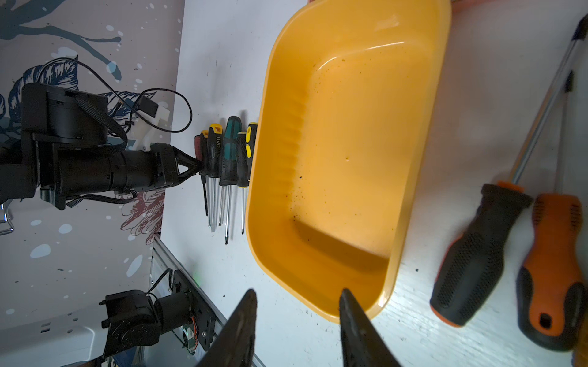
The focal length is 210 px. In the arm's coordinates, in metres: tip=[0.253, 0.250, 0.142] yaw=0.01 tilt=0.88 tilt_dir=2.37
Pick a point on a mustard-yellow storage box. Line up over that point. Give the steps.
Mustard-yellow storage box: at (350, 159)
Going straight down, the gripper lands at: (386, 253)
Gap right in the image: about -0.032 m
Gap up in the image: about 0.087 m
Image right, in the arm's axes = (cos(yaw), sin(yaw)) = (cos(0.01), sin(0.01)) = (1.000, 0.010)
Image up, in the arm's axes = (-sin(yaw), cos(yaw)) = (-0.010, 1.000)
Move = gap right * image right + gap up * image up = -0.032 * (1.000, 0.010) + 0.087 * (-0.010, 1.000) = (-0.033, 0.087) m
New position = tip + move = (0.253, 0.250) + (-0.033, 0.087) = (0.220, 0.337) m
Distance to move = sqrt((-0.033)^2 + 0.087^2) = 0.093 m
Already lined up (within 0.02 m)? 0.093 >= 0.02, so no
